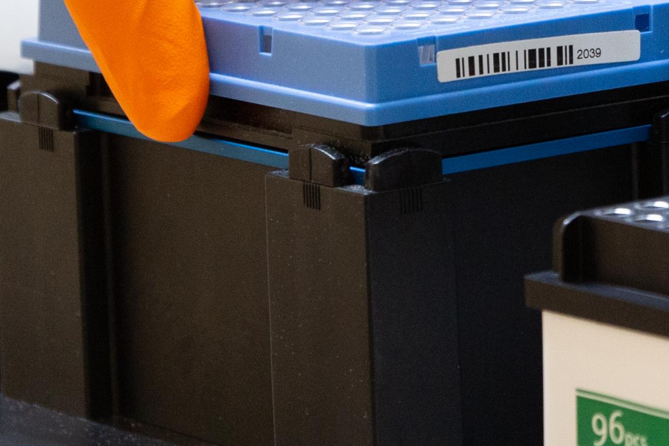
dist the barcode label at <538, 55> to the blue plastic box at <411, 33> in cm? Answer in a sentence.
=> The direct distance between the barcode label at <538, 55> and the blue plastic box at <411, 33> works out to 3.0 cm.
what is distance of the blue plastic box at <411, 33> to the camera
Answer in cm. Answer in a sentence.
=> The distance between the lens and the blue plastic box at <411, 33> is 67.0 cm.
Say how far the point at <225, 276> is from the point at <629, 7>. Answer in cm. Answer in a sentence.
=> The direct distance between the point at <225, 276> and the point at <629, 7> works out to 10.9 cm.
Has the barcode label got more than 30 cm of space between it and the camera? Reply YES or NO.
=> YES
Let me check the distance from the point at <447, 126> to the point at <216, 118>. Answer in cm. Answer in a sentence.
=> In the real scene, the point at <447, 126> and the point at <216, 118> are separated by 5.9 cm, point to point.
